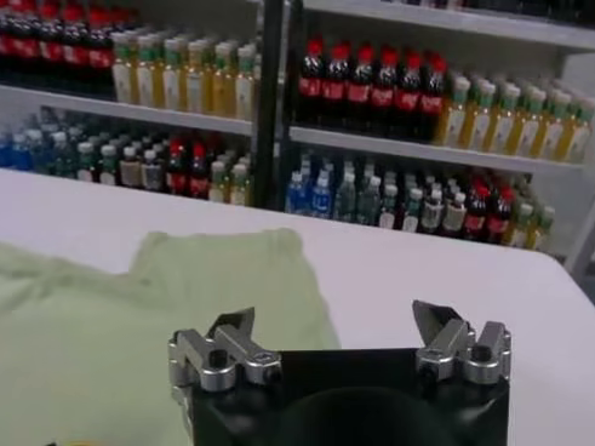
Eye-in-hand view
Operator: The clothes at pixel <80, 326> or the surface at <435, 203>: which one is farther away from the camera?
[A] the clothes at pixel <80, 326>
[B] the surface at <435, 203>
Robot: [B] the surface at <435, 203>
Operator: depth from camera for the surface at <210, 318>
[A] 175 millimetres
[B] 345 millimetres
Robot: [B] 345 millimetres
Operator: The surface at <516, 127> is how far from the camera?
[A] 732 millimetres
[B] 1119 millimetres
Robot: [B] 1119 millimetres
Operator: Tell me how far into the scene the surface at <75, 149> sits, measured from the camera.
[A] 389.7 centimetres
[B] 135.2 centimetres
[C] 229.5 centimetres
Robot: [B] 135.2 centimetres
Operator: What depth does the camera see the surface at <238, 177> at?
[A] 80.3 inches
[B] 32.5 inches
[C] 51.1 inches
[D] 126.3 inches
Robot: [C] 51.1 inches
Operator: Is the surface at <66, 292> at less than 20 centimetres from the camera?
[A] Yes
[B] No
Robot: [B] No
